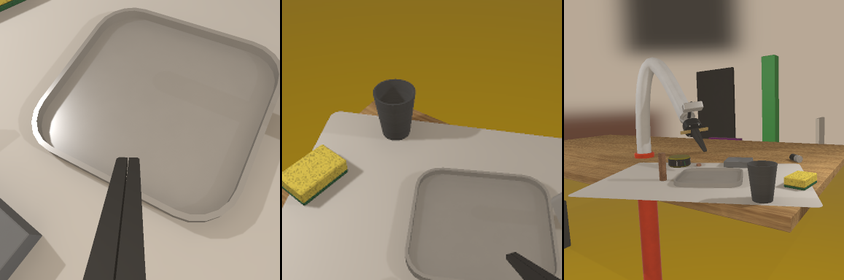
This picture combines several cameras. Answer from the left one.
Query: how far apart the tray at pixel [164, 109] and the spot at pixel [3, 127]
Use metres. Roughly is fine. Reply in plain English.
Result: It comes to 0.16 m.
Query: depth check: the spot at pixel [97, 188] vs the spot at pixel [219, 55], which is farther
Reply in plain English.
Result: The spot at pixel [219, 55] lies farther out.
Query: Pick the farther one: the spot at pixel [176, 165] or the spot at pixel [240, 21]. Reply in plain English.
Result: The spot at pixel [240, 21] is farther.
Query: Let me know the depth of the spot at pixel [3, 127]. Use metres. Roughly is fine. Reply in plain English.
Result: About 0.25 m.
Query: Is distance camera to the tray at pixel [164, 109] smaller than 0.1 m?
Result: No
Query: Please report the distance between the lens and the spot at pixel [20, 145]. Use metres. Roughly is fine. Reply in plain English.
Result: Its depth is about 0.24 m.
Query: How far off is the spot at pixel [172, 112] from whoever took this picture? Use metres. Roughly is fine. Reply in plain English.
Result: Looks like 0.23 m.
